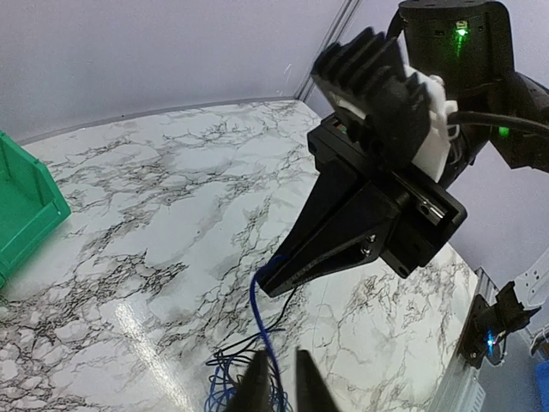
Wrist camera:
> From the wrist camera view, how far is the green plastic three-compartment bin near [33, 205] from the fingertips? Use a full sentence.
Right now, the green plastic three-compartment bin is 0.395 m from the gripper tips.
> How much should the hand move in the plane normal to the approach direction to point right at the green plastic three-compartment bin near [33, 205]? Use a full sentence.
The alignment correction needed for the green plastic three-compartment bin near [33, 205] in the gripper's own frame is 0.336 m to the left and 0.027 m down.
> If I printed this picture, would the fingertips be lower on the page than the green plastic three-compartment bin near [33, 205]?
Yes.
